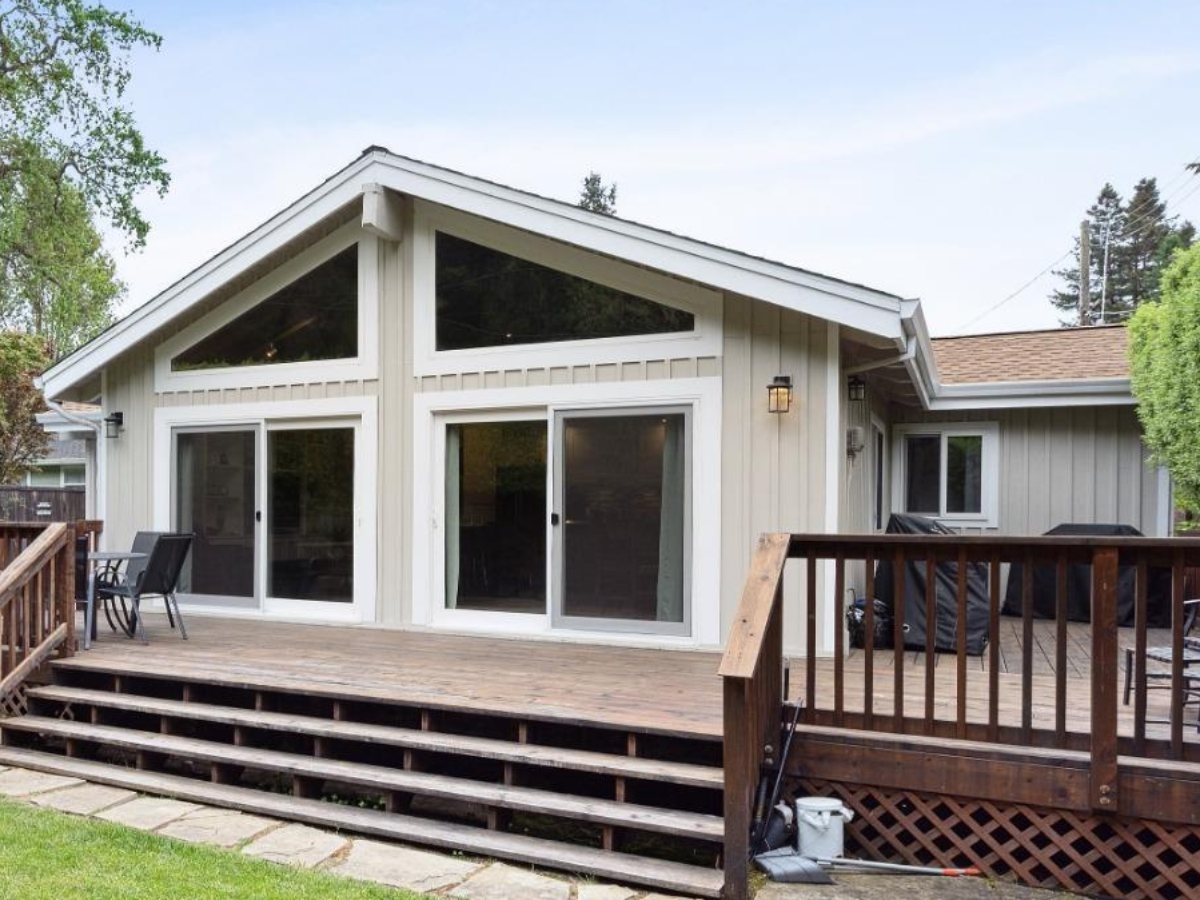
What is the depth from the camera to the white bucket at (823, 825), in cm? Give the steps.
Edges: (823, 795), (823, 862)
True size across the view: about 26.5 cm
Size in the image = 862 - 795 = 67 px
Focal length: about 990 px
Distance = focal length * true size / size in the image = 990 * 26.5 / 67 = 391.6 cm
